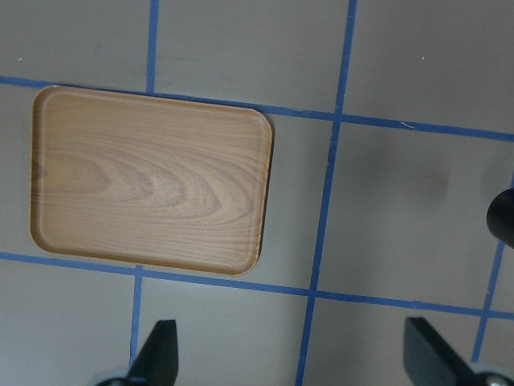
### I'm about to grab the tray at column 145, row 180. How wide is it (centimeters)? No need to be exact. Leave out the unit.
22

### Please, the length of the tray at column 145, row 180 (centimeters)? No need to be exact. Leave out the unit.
31

